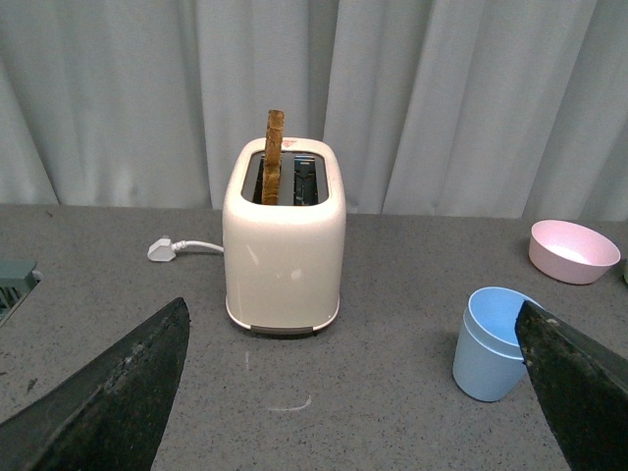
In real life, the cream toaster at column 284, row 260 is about 25.2 cm long.
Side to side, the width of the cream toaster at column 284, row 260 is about 12.2 cm.
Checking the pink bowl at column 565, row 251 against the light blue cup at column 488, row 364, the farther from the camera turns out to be the pink bowl.
